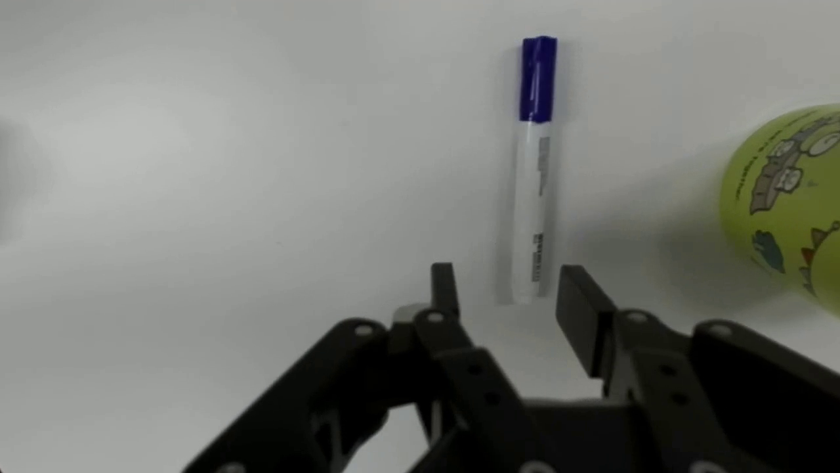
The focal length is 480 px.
The overall length of the marker @ (538, 46) works out to 0.14 m.
